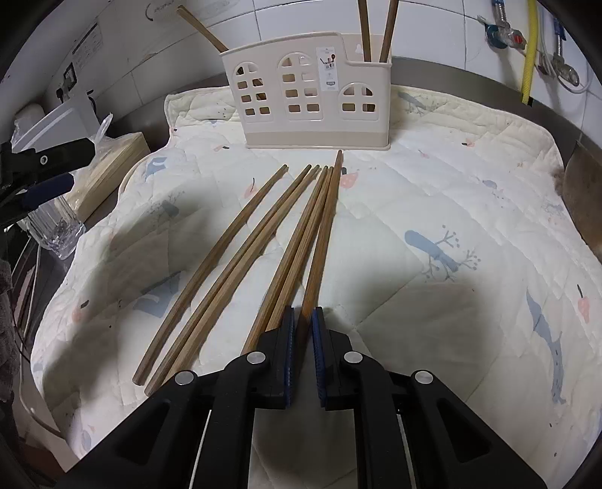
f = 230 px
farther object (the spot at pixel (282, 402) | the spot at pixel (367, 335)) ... the spot at pixel (367, 335)
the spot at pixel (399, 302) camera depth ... 4.9in
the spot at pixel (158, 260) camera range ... 6.9in
